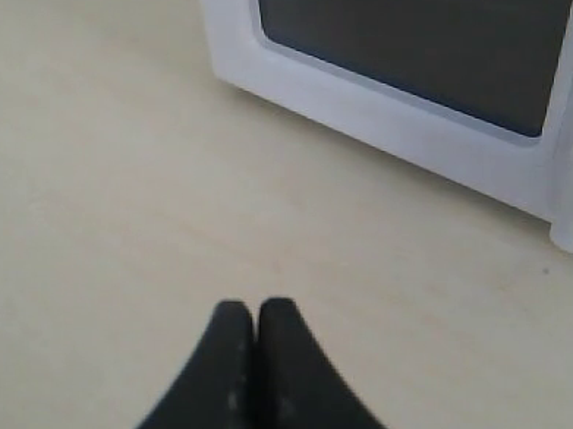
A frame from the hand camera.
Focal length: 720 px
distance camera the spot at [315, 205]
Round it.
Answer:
About 22 inches
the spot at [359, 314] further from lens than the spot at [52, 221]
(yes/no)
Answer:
No
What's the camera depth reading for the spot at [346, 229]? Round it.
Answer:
About 21 inches
